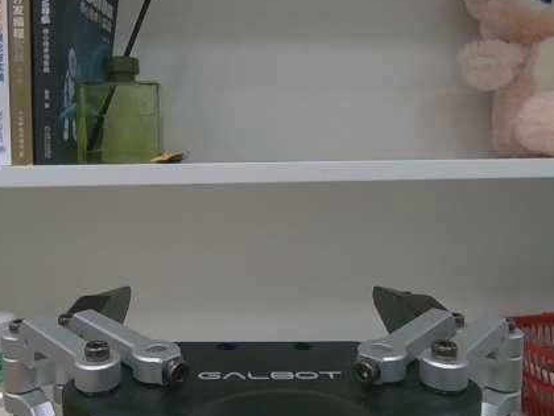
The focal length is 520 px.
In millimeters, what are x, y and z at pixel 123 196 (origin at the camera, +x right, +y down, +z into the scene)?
(-205, -16, 675)

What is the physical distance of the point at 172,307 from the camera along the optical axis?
2.302 feet

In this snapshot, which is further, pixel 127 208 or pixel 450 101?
pixel 450 101

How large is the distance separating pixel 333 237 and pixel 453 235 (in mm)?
178

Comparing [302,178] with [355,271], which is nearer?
[302,178]

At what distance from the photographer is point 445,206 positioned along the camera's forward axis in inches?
30.18

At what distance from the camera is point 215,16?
676 mm

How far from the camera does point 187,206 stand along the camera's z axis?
0.694m

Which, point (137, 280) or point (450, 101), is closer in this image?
point (137, 280)

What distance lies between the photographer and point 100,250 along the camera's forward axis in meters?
0.675

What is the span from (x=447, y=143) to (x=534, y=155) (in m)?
0.135

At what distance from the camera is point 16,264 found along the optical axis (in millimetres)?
654

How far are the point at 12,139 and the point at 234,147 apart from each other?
30.1 cm

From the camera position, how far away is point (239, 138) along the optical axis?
69.8cm

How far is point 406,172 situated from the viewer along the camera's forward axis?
0.491 m

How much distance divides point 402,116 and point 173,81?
0.324m

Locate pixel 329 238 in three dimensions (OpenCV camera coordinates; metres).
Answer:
(0.071, 0.042, 0.737)

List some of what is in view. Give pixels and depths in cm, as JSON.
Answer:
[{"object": "green reed diffuser", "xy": [120, 118], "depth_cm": 54.7}]
